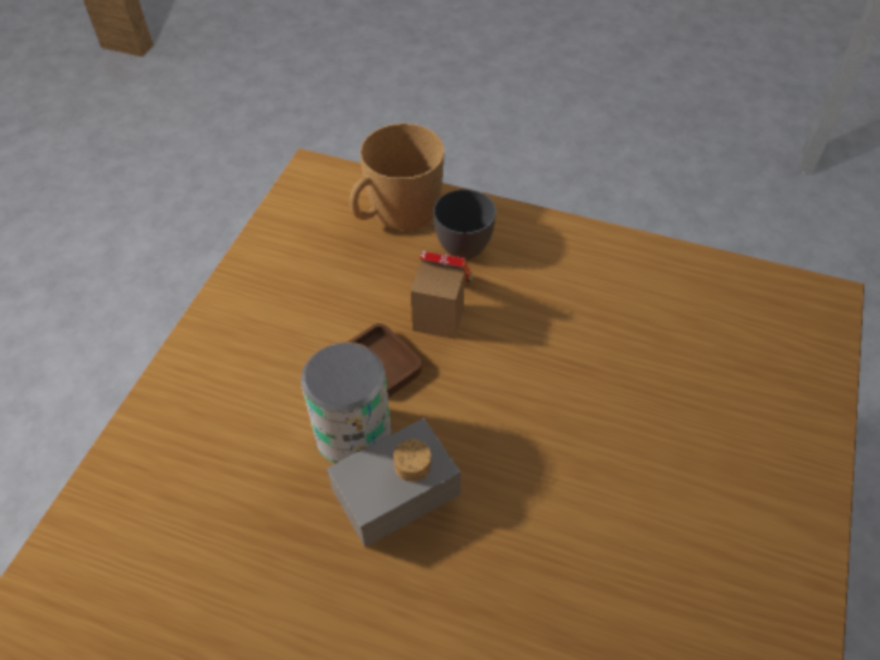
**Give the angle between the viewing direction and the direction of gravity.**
roughly 37°

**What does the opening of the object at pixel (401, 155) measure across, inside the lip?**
roughly 9.3cm

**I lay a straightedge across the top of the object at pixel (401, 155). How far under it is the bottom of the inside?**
roughly 8.4cm

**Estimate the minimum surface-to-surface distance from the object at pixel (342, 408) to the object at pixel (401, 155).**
roughly 23.3cm

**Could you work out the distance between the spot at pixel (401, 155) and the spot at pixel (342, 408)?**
roughly 40.8cm

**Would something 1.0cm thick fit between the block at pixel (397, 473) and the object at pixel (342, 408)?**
no

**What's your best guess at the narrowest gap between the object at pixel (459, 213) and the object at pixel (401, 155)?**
roughly 1.6cm

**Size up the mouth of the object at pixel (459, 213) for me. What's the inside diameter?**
roughly 6.8cm

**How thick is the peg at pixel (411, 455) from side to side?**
roughly 3.3cm

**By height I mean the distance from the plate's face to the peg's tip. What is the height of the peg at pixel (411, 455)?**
roughly 1.8cm

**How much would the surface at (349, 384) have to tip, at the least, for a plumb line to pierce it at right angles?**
roughly 0°

